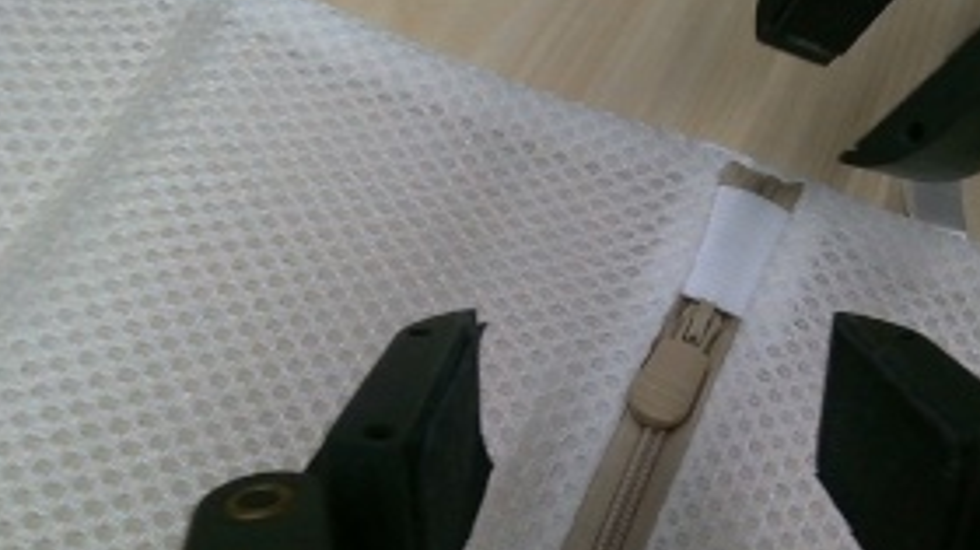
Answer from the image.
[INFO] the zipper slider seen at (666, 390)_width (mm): 11
